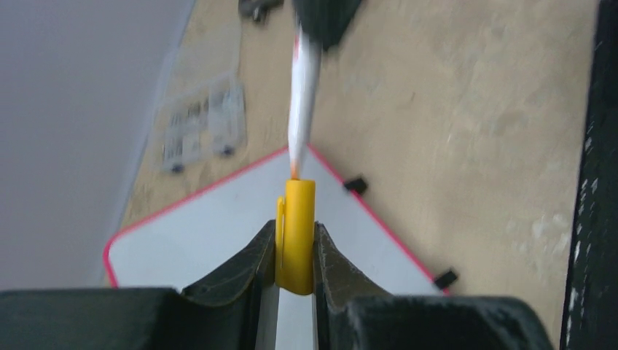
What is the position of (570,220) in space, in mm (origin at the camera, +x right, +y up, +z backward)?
(263, -44, -318)

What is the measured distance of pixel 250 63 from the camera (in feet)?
1.877

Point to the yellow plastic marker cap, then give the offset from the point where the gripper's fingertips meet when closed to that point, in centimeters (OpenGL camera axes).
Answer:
[299, 197], offset (0.2, 1.7, 3.0)

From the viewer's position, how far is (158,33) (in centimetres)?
66.2

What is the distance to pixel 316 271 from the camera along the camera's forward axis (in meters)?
0.094

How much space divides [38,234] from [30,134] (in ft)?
0.559

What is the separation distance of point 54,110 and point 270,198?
0.433 m

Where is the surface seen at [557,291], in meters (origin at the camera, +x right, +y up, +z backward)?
(0.243, -0.113, -0.308)

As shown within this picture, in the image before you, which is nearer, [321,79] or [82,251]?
[321,79]

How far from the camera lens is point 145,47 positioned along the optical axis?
64.1cm

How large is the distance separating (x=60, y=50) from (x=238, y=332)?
2.180 feet

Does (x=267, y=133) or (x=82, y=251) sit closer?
(x=267, y=133)

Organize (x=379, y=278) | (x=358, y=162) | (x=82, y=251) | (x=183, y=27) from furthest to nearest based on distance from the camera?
(x=183, y=27), (x=82, y=251), (x=358, y=162), (x=379, y=278)

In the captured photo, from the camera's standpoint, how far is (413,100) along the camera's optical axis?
1.383 ft

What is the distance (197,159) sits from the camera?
564 millimetres

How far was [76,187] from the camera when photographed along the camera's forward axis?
0.569 metres

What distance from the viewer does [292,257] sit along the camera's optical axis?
0.112 metres

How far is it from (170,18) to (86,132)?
0.999ft
